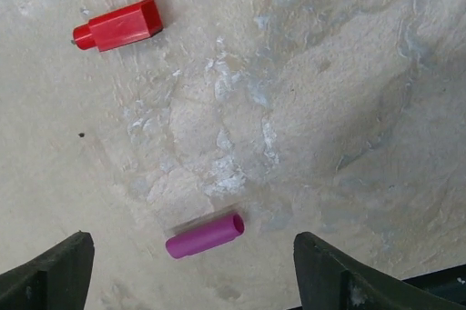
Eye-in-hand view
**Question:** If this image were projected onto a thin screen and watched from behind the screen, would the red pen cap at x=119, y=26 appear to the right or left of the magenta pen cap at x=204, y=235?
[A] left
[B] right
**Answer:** [B] right

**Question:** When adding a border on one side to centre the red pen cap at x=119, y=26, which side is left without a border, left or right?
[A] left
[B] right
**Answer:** [B] right

